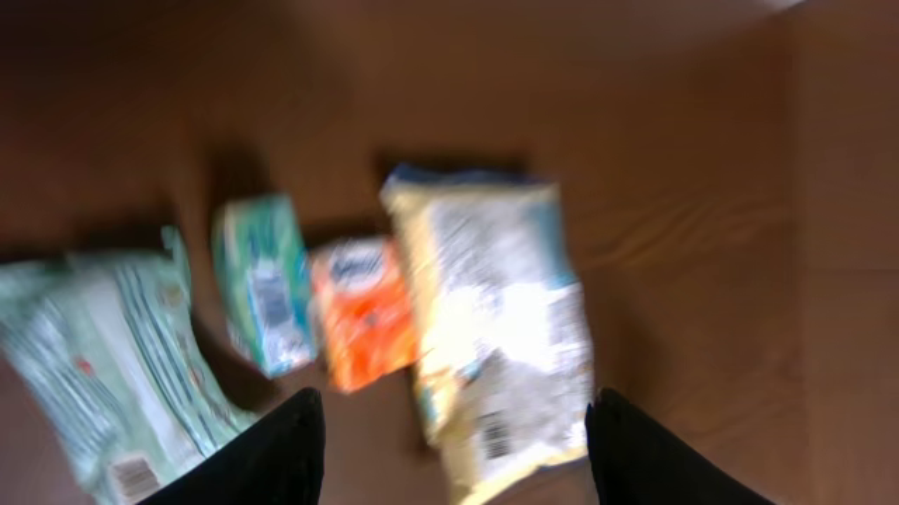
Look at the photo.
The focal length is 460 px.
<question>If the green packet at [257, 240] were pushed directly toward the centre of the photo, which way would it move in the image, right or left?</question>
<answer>Right</answer>
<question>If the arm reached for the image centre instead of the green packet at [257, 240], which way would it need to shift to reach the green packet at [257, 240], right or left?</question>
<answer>Left</answer>
